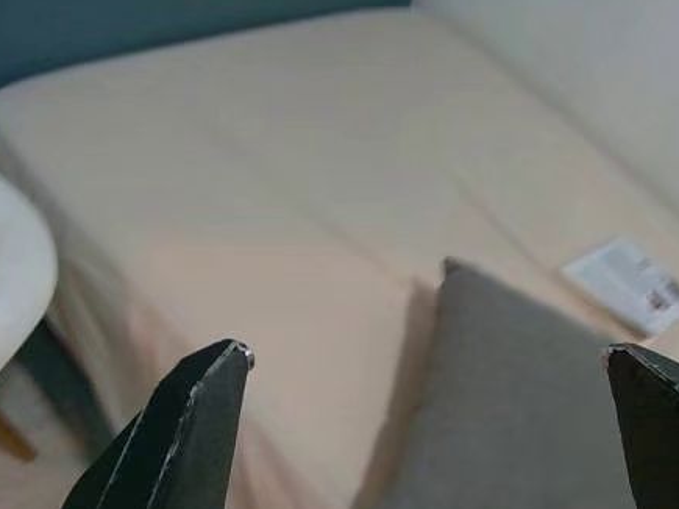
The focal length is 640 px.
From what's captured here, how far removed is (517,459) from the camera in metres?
0.48

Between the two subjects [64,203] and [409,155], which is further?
[409,155]

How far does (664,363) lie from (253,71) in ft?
2.75

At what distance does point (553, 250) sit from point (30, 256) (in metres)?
0.61

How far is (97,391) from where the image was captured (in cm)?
66.7

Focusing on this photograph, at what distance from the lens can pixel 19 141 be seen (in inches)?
26.73

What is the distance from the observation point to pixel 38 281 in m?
0.55

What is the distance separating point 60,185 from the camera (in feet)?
2.13

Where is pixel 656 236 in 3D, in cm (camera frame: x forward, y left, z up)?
(93.9, -48.2, 2.8)

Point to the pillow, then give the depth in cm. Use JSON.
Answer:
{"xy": [548, 445], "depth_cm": 49.6}

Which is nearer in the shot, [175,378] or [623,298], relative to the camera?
[175,378]

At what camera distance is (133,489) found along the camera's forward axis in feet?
0.24

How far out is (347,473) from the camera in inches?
20.57

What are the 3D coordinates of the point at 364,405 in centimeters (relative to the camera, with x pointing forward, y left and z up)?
(57.4, -2.3, -13.6)

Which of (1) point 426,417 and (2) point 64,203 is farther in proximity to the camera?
(2) point 64,203

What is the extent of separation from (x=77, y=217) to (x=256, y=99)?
11.82 inches

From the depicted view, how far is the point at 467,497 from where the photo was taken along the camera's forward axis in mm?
467

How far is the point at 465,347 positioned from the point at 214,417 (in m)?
0.48
